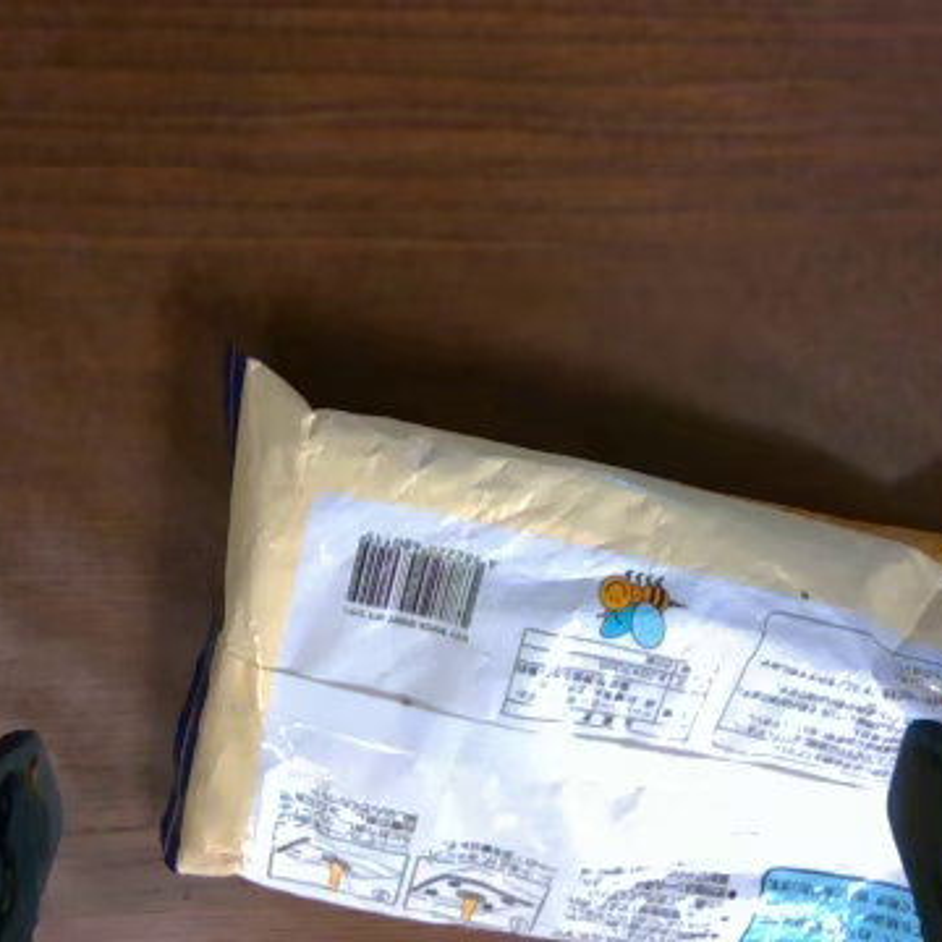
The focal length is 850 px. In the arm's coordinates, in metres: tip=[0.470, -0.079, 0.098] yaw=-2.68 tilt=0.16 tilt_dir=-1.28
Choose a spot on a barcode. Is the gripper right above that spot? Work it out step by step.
Barcode: pixel (412, 576)
Spot straight below the gripper: (467, 540)
Gap right in the image ≈ -0.012 m
Gap up in the image ≈ -0.008 m
Image right, in the arm's axes = (cos(yaw), sin(yaw)) = (cos(-2.68), sin(-2.68)) = (-0.895, -0.445)
Image up, in the arm's axes = (-sin(yaw), cos(yaw)) = (0.445, -0.895)
Move = gap right * image right + gap up * image up = -0.012 * (-0.895, -0.445) + (-0.008) * (0.445, -0.895) = (0.007, 0.013) m
New position = tip + move = (0.470, -0.079) + (0.007, 0.013) = (0.477, -0.066) m
Distance to move = sqrt(0.007^2 + 0.013^2) = 0.015 m
Lined up (within 0.02 m)? 0.015 < 0.02, so yes
